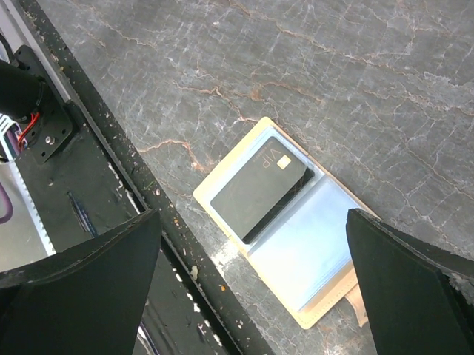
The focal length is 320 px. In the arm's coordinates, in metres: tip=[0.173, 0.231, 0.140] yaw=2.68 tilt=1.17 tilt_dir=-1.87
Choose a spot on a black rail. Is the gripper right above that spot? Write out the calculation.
Black rail: at (114, 185)
Spot straight below the gripper: (307, 234)
Offset right in the image ≈ -0.218 m
Offset up in the image ≈ 0.060 m
Image right, in the arm's axes = (cos(yaw), sin(yaw)) = (cos(2.68), sin(2.68)) = (-0.895, 0.445)
Image up, in the arm's axes = (-sin(yaw), cos(yaw)) = (-0.445, -0.895)
Move = offset right × image right + offset up × image up = -0.218 × (-0.895, 0.445) + 0.060 × (-0.445, -0.895) = (0.168, -0.151) m
Target = tip + move = (0.173, 0.231) + (0.168, -0.151) = (0.341, 0.080) m
Distance to move = √(0.168² + (-0.151)²) = 0.226 m
Lined up (within 0.02 m)? 0.226 ≥ 0.02, so no
